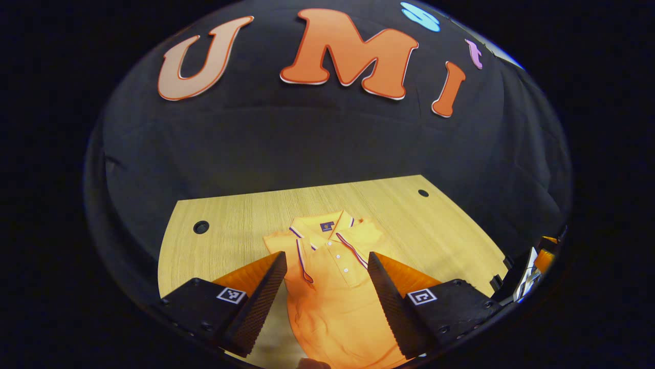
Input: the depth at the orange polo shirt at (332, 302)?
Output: ~273 mm.
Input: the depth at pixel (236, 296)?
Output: ~61 mm.
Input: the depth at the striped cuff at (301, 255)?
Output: ~378 mm.
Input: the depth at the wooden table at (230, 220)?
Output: ~451 mm.
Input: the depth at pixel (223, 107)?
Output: ~319 mm.
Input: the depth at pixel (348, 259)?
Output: ~383 mm.
